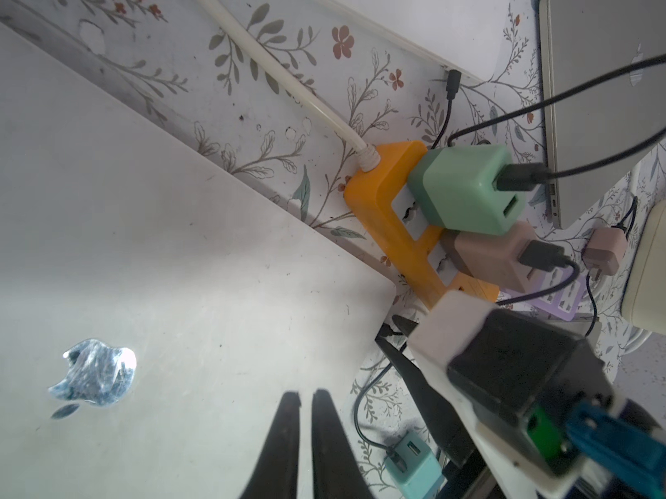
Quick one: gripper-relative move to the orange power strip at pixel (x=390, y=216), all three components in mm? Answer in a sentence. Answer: Expressed in the hand's own frame, the displacement to the orange power strip at pixel (x=390, y=216) is 47 mm right, 29 mm up and 94 mm forward.
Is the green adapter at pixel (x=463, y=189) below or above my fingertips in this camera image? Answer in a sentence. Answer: In the camera image, the green adapter at pixel (x=463, y=189) is above the fingertips.
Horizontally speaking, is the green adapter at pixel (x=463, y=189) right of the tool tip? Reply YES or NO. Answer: YES
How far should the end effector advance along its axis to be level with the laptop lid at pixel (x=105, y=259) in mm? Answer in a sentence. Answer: Ignoring sideways offset, the laptop lid at pixel (x=105, y=259) is ahead of the fingertips along the gripper's axis by 40 mm.
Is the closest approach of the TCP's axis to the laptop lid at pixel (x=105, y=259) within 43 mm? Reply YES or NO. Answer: NO
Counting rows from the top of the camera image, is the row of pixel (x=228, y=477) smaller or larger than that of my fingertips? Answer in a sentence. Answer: The row number is larger for pixel (x=228, y=477).
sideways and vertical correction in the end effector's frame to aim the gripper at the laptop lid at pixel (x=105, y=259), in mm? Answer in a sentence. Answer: The alignment correction needed for the laptop lid at pixel (x=105, y=259) in the gripper's own frame is 86 mm left and 31 mm up.
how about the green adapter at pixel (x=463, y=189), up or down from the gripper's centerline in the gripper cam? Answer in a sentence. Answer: For the fingers to point right at the green adapter at pixel (x=463, y=189), the wrist-cam view says move up.
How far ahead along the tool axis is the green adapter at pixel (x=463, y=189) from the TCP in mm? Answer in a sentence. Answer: The axial distance from the jaws to the green adapter at pixel (x=463, y=189) is 71 mm.
